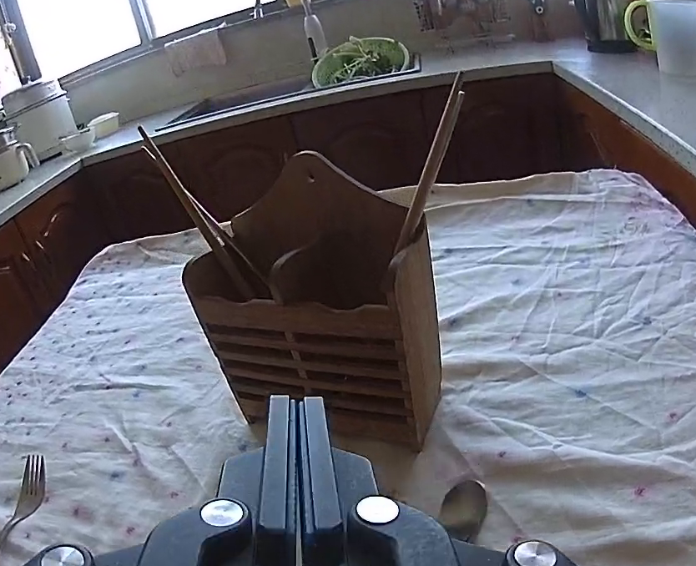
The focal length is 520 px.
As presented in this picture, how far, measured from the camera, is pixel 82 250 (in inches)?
57.08

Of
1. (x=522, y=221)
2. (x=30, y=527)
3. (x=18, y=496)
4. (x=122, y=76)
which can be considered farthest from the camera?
(x=122, y=76)

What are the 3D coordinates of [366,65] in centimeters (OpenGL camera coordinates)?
(6.8, 65.1, -145.2)

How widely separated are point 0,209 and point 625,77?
1563mm

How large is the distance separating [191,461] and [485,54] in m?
1.348

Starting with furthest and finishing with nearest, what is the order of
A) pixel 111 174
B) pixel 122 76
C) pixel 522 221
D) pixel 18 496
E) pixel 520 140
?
pixel 122 76
pixel 111 174
pixel 520 140
pixel 522 221
pixel 18 496

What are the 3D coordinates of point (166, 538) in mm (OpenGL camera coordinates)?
(-28, -41, -70)

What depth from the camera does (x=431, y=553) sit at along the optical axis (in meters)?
0.071

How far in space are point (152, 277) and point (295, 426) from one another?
1.952 feet

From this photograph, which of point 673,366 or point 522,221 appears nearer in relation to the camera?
point 673,366

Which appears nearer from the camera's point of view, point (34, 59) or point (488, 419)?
point (488, 419)

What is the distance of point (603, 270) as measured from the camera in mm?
453

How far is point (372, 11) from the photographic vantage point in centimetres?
161.2

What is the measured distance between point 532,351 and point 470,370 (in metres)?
0.052

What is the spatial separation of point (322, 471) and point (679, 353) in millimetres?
359

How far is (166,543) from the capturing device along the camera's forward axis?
6.9cm

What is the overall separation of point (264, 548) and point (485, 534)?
235mm

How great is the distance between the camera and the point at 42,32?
1.929 m

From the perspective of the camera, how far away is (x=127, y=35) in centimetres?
192.6

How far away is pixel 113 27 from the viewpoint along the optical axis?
1.914 metres

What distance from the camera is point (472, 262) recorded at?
1.693 feet

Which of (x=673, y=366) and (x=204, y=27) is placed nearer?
(x=673, y=366)

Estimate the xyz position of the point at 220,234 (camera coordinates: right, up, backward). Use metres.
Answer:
(-0.089, 0.034, -0.351)
